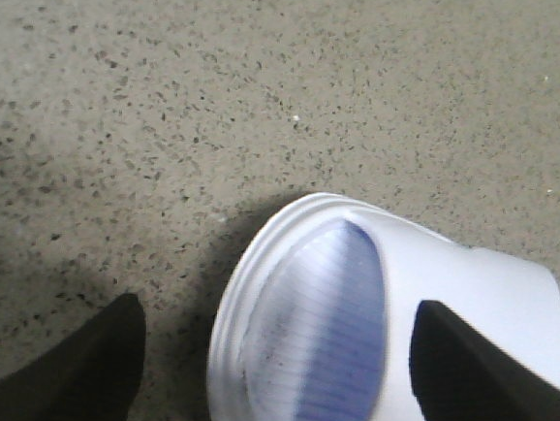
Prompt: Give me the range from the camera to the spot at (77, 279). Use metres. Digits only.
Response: 0.141

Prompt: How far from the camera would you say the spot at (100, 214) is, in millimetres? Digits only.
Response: 148

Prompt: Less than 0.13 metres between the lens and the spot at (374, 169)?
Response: no

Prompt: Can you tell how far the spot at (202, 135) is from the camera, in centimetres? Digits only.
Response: 17.2

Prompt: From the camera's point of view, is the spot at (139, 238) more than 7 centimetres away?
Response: yes

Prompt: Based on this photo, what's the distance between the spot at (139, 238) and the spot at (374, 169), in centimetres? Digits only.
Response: 11.4

